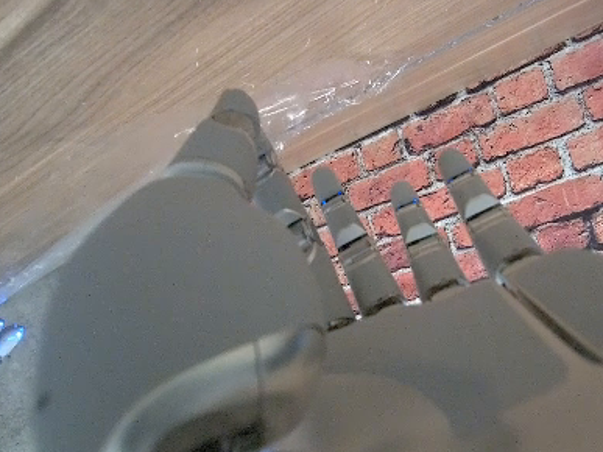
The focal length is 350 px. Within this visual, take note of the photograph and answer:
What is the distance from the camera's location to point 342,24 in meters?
0.30

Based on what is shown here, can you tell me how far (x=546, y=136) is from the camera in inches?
23.80

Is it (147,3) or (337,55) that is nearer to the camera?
(147,3)

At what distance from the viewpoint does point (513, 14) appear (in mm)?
393

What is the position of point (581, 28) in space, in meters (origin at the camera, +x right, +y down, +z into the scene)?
(0.480, -0.309, 0.539)

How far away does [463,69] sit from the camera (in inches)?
20.85

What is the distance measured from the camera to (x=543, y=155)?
609 millimetres

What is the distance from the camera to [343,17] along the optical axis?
0.29 meters

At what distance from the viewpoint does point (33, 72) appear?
9.54 inches

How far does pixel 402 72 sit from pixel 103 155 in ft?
1.21

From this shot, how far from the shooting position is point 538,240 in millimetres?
626

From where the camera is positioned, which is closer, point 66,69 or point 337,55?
point 66,69

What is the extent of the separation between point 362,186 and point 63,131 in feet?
1.80

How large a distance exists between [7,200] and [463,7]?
532 mm

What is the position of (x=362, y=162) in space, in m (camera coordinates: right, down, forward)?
(0.138, -0.128, 0.750)

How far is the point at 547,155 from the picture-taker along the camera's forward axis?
0.61 metres

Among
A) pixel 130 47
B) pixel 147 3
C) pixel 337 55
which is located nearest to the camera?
pixel 147 3

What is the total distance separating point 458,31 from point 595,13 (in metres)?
0.30

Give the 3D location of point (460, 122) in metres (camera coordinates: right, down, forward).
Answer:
(0.322, -0.191, 0.662)

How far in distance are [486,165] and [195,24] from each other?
599 millimetres

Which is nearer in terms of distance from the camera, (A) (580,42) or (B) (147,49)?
(B) (147,49)

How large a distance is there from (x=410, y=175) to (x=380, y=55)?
0.37 meters

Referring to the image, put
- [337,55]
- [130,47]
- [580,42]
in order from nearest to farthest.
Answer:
[130,47] → [337,55] → [580,42]
